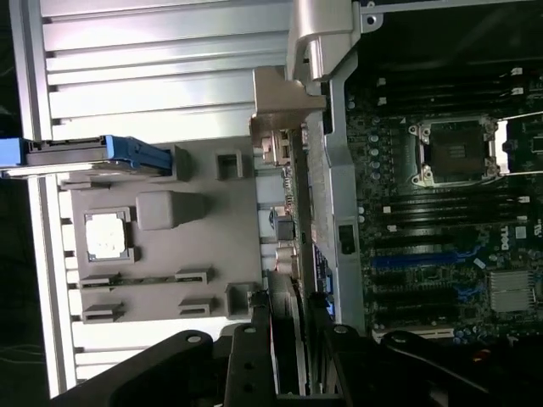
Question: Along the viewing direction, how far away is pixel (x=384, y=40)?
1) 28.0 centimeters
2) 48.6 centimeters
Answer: 1

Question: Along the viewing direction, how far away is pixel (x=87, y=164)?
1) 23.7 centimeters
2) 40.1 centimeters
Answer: 1

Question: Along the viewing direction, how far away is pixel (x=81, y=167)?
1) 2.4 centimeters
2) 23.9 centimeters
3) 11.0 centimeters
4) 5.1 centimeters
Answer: 2

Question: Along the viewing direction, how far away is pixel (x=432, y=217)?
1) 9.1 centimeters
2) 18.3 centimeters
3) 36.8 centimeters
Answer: 3

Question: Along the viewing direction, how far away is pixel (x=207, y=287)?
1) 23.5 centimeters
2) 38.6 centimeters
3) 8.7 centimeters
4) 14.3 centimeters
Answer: 2

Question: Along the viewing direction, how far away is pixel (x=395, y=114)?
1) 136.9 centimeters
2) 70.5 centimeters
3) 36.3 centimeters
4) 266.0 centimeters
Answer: 3

